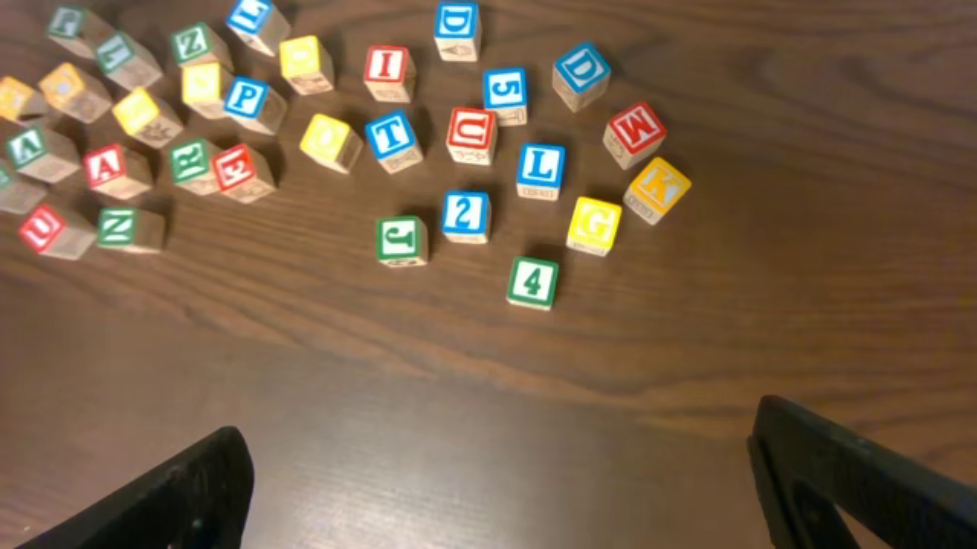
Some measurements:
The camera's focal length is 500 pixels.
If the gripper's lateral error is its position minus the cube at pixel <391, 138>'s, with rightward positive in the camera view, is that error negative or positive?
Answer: positive
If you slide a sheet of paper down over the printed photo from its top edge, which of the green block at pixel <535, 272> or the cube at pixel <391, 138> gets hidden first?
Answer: the cube
